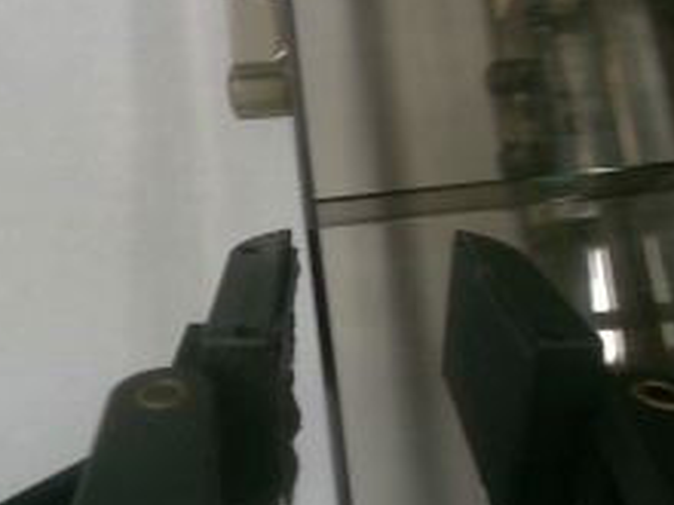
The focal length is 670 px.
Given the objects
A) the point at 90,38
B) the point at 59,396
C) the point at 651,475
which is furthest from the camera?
the point at 90,38

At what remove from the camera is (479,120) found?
208 mm

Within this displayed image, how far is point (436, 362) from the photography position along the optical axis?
19.3 cm

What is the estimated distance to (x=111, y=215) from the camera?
194 millimetres

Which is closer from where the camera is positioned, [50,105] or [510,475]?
[510,475]

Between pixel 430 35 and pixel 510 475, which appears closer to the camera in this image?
pixel 510 475

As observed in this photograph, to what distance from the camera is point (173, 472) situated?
0.193 feet

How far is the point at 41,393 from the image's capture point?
0.18m

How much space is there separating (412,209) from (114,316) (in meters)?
0.09

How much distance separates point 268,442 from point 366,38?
163mm

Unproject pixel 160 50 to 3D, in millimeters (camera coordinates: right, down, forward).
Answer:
(-55, -63, 206)

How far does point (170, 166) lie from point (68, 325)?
2.18 inches

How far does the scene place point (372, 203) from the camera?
0.659 feet

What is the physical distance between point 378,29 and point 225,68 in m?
0.05

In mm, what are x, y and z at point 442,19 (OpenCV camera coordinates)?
(34, -74, 214)

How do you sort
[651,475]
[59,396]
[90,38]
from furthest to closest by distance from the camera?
[90,38], [59,396], [651,475]

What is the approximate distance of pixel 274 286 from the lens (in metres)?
0.09

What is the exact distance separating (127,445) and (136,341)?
0.432 feet

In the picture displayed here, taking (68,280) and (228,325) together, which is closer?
(228,325)

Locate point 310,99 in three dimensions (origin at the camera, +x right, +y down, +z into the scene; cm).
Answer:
(-0.8, -4.7, 20.6)

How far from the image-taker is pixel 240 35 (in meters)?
0.12

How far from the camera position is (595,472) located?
0.235 feet

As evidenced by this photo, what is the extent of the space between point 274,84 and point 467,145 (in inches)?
4.08
